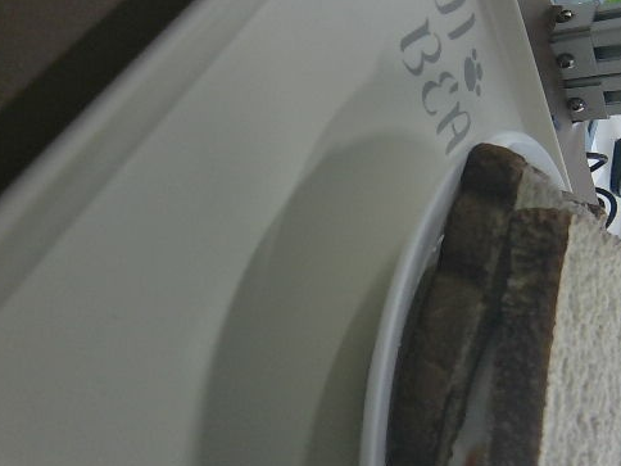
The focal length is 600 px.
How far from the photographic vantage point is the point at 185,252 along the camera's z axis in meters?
0.14

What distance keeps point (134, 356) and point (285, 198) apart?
0.06m

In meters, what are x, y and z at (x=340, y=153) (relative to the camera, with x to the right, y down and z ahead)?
(0.009, -0.024, 0.182)

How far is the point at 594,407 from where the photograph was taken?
0.624 ft

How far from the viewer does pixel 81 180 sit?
0.364 feet

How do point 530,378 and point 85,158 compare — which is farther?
point 530,378

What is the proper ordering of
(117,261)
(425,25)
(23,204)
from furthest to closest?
1. (425,25)
2. (117,261)
3. (23,204)

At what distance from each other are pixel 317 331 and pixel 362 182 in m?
0.05

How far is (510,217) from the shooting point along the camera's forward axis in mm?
169

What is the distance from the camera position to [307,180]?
0.17 m

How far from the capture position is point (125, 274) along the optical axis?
0.12m

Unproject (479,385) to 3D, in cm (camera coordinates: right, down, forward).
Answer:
(4.7, 4.3, 16.7)

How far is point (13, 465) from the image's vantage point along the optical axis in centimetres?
10.4

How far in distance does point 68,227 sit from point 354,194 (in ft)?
0.32

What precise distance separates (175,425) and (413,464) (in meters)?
0.07

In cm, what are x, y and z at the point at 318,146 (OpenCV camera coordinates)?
(0.2, -2.5, 17.4)

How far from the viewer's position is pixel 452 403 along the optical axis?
0.17 meters

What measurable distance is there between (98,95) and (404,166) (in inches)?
4.73

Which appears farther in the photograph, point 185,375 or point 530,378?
point 530,378

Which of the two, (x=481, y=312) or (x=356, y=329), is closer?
(x=481, y=312)

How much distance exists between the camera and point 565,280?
0.534 ft

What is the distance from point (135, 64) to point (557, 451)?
0.484 ft

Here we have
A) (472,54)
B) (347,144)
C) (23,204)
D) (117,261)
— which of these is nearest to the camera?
(23,204)
